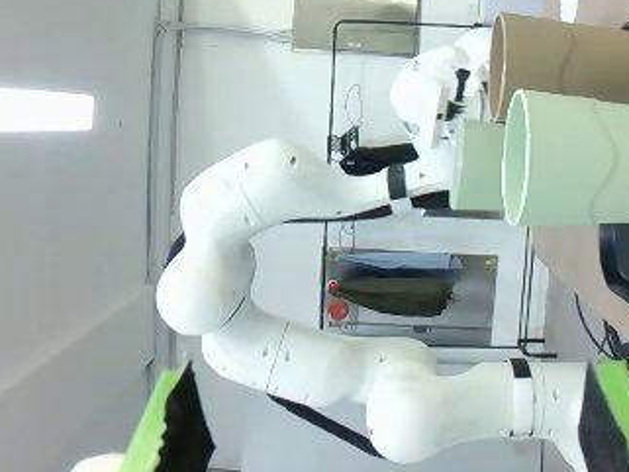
(1) Depth reading at the surface at (402, 12) in m? Round it. Digits only.
Solution: 4.3
(2) Camera distance of the surface at (490, 2) in m? Round it. Digits only.
Solution: 4.2
(3) Give me the range from the camera to the surface at (149, 110). Measure in m. Round it. Digits only.
Solution: 4.3
(4) Out of the surface at (618, 230) and the surface at (167, 116), which one is the farther away?
Solution: surface at (167, 116)
